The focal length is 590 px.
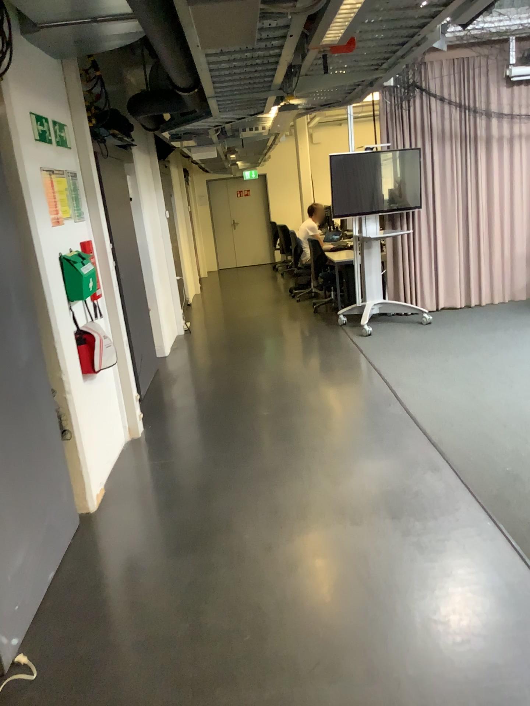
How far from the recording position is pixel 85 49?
3.31m

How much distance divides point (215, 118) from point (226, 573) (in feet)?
9.37

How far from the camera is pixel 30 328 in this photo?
264 cm

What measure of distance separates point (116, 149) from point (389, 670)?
13.6 feet

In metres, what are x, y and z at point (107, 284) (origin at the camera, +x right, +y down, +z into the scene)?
(-0.99, -0.39, 3.72)

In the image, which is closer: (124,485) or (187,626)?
(187,626)

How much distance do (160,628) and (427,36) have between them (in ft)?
8.96

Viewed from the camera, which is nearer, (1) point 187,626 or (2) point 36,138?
(1) point 187,626

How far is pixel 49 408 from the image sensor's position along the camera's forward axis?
2744mm

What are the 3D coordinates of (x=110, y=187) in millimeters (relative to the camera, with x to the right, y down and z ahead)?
(-1188, -1223, 4535)

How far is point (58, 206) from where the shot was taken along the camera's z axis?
3.21m

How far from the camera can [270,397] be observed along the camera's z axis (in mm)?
4723

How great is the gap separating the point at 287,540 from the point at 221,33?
211 cm

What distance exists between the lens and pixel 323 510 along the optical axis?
2967 millimetres

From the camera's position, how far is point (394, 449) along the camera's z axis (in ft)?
11.7

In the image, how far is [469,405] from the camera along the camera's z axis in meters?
4.07

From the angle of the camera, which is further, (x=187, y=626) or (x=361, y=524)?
(x=361, y=524)

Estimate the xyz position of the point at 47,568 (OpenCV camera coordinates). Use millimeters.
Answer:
(-965, 993, 2605)

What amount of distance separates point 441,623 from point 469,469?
122 cm

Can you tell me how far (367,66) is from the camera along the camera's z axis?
9.53 feet

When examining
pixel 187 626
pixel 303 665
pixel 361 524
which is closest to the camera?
pixel 303 665

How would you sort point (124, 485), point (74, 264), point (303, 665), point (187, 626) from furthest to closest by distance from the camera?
point (124, 485) → point (74, 264) → point (187, 626) → point (303, 665)

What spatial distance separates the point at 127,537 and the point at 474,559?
1.63 meters
